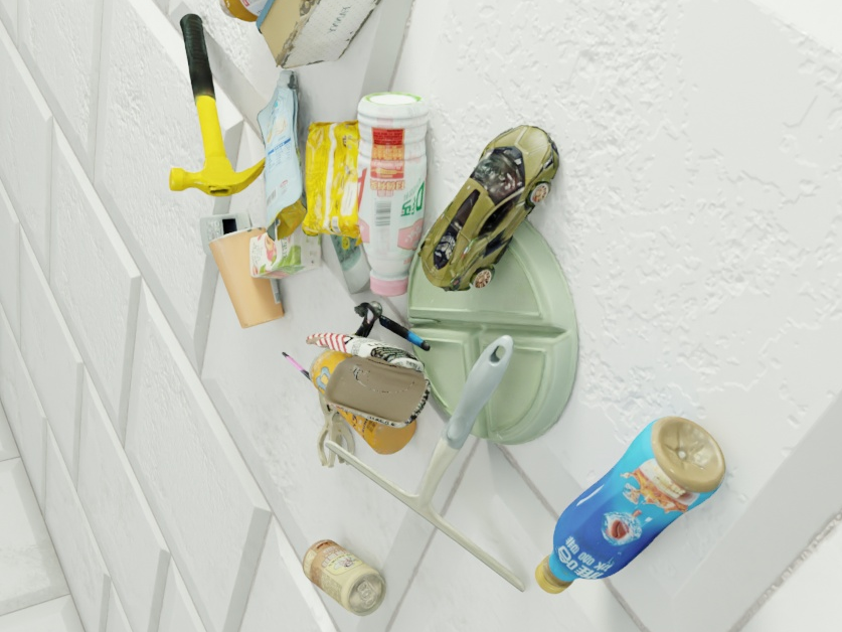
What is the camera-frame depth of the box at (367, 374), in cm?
94.7
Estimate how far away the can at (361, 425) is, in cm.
103.4
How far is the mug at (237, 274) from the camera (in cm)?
122.0
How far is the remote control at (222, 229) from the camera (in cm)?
132.5
